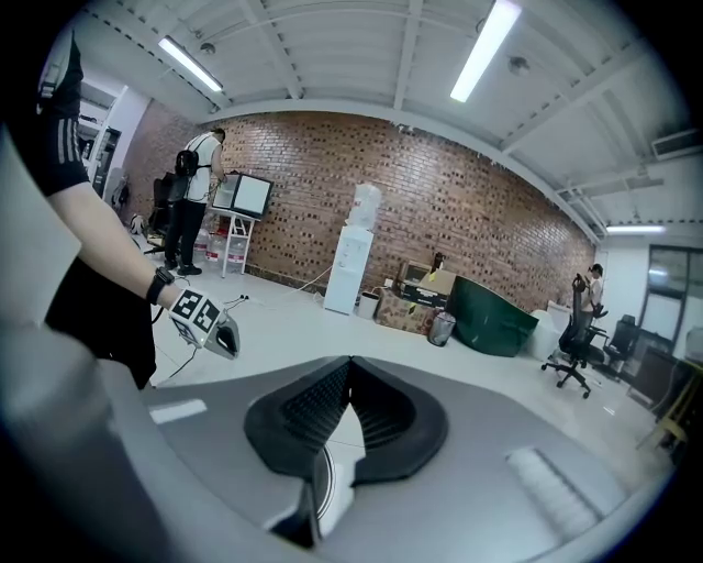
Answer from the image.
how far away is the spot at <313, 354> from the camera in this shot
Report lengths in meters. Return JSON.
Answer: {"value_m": 0.91}
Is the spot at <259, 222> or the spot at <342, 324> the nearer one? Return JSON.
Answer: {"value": "spot at <342, 324>"}
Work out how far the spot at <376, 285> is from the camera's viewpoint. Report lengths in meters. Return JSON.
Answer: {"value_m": 1.97}
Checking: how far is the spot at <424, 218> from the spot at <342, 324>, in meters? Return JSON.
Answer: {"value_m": 1.51}
